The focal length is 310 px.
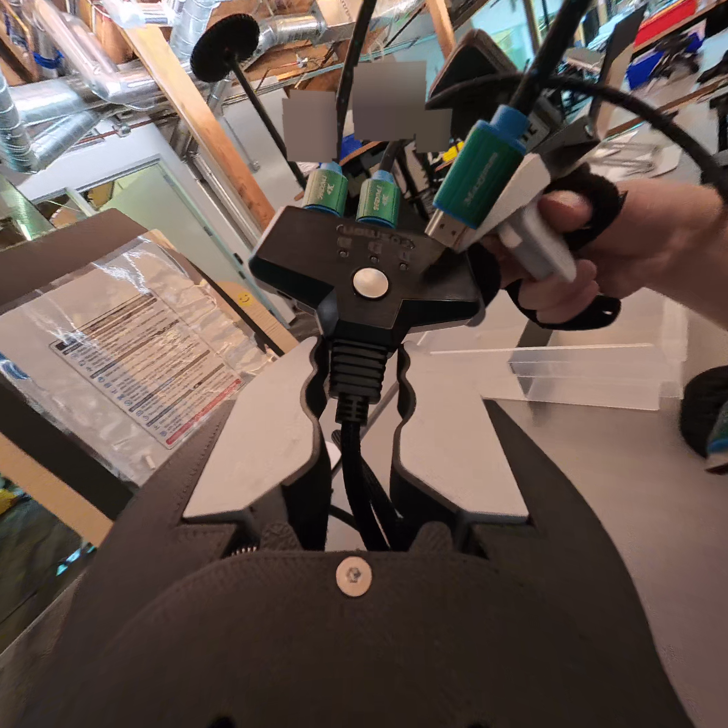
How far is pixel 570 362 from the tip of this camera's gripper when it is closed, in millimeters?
302

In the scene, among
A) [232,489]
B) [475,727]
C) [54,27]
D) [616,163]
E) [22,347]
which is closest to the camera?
[475,727]

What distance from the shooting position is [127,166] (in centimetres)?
319.3

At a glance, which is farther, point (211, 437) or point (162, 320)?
point (162, 320)

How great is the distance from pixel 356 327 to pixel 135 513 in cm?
8.4

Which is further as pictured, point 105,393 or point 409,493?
point 105,393

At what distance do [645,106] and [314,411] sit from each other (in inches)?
8.35

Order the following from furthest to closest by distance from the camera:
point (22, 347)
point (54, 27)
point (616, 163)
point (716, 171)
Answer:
point (54, 27)
point (616, 163)
point (22, 347)
point (716, 171)

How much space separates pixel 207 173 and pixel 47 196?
1.83m

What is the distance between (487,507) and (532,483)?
0.043ft

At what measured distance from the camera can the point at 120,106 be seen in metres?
2.83

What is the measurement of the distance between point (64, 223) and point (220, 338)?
4.47 metres

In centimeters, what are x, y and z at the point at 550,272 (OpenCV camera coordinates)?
(10.8, -5.3, 17.7)

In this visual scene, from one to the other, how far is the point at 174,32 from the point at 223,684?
4031 millimetres

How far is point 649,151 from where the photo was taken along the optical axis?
92.3cm

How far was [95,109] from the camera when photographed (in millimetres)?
2655

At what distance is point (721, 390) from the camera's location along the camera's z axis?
0.30m

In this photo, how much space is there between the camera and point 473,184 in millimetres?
116

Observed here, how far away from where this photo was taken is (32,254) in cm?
42.4

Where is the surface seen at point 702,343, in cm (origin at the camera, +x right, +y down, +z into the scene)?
(40.2, -2.4, 36.3)

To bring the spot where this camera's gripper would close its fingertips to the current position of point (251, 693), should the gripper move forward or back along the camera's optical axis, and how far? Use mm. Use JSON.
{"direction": "back", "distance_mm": 105}

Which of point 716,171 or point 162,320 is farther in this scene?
point 162,320

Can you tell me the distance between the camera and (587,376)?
1.128 feet

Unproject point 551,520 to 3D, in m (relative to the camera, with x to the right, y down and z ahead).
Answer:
(0.038, 0.032, 0.062)

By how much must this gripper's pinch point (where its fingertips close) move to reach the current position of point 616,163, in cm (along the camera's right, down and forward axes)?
(72.6, -56.5, 73.3)

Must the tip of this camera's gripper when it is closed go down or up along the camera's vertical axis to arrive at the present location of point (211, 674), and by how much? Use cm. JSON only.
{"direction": "down", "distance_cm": 5.0}

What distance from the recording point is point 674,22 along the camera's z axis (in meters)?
2.37
